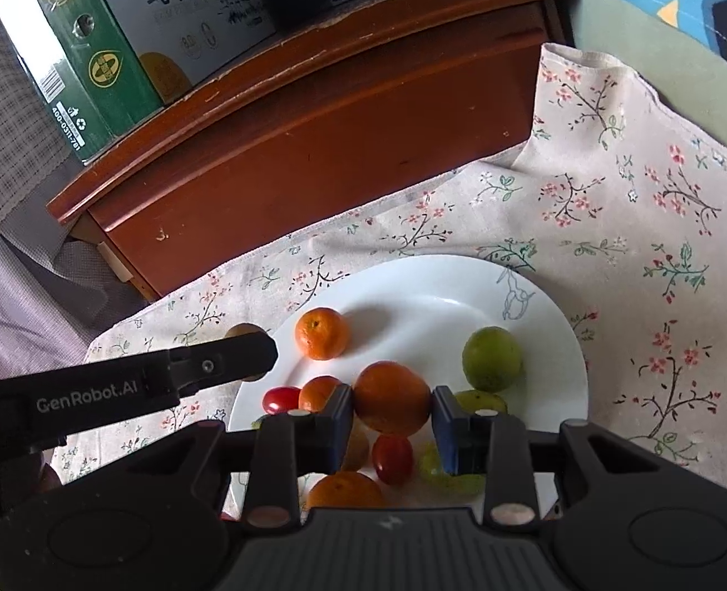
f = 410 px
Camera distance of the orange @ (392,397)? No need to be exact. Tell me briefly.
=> Its depth is about 13cm.
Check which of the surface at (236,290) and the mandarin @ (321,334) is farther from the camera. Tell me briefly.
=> I think the surface at (236,290).
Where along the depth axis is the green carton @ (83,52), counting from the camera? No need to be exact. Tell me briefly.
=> Close to 22cm.
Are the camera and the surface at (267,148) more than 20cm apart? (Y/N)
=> Y
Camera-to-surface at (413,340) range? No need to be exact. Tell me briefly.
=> The surface at (413,340) sits about 24cm away.
